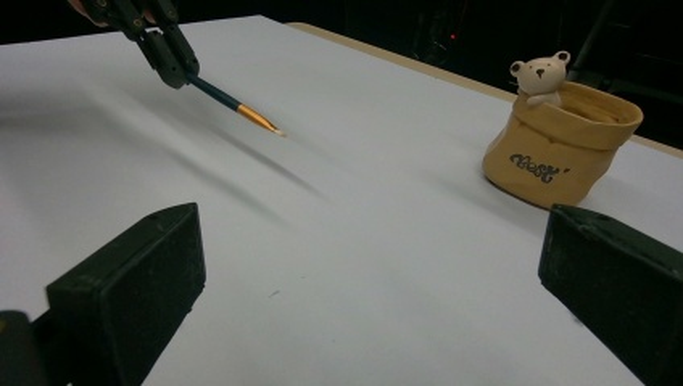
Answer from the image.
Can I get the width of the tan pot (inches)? 2.9
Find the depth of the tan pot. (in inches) 9.5
